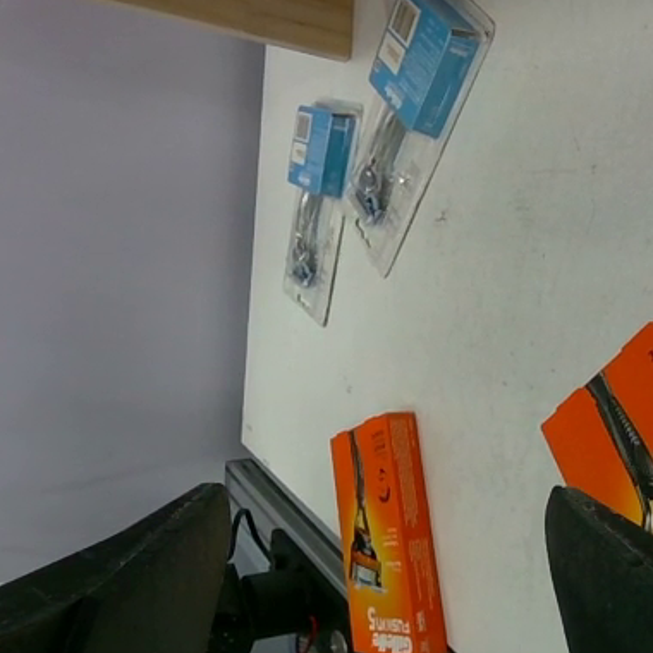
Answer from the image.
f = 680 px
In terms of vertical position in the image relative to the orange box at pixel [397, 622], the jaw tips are further up.
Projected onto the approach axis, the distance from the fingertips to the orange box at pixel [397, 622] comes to 0.109 m.
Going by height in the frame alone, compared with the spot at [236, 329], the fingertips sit lower.
